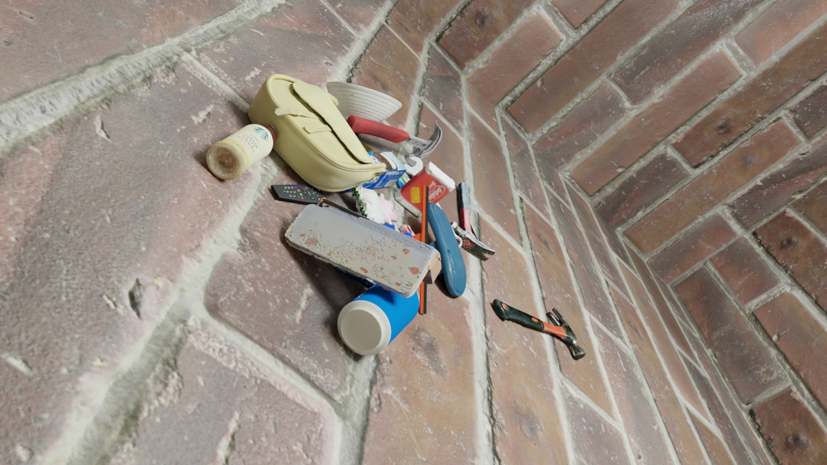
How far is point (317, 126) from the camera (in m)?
0.998
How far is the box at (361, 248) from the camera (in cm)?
89.0
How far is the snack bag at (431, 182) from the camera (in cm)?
128.1
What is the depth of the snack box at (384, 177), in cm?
120.5
